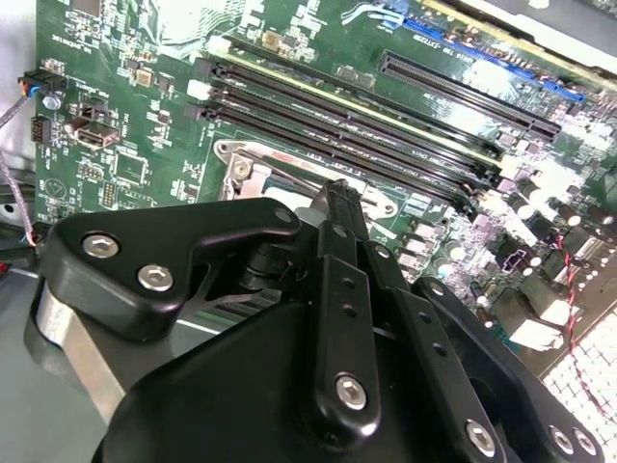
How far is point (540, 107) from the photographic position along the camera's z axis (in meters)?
0.179

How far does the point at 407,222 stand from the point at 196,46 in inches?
5.45

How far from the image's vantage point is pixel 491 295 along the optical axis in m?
0.234

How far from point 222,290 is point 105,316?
0.124 feet

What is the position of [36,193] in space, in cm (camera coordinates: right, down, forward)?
(-15.6, -2.1, 21.7)

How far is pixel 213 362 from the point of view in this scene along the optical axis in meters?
0.065

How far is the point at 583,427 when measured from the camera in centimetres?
8.6

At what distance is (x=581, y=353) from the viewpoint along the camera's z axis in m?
0.198

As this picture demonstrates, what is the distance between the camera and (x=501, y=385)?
94mm

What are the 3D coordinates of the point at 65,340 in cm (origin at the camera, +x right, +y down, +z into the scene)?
(-4.8, 2.2, 7.4)

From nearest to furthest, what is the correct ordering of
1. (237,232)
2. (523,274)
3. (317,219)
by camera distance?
(237,232), (317,219), (523,274)

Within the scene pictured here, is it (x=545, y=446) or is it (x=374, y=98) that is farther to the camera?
(x=374, y=98)

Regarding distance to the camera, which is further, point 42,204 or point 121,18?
point 42,204

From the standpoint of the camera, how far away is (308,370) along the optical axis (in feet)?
0.221

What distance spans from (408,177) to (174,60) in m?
0.126

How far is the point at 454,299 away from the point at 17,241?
26.3cm

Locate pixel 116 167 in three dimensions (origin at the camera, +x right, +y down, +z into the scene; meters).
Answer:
(-0.104, -0.034, 0.206)

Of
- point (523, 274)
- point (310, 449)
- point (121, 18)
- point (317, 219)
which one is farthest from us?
point (523, 274)

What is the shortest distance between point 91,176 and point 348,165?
5.55 inches

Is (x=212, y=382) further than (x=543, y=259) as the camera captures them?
No

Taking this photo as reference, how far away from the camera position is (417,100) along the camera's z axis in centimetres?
18.0

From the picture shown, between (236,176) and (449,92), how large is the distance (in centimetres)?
11.0

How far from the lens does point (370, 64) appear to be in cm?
17.3
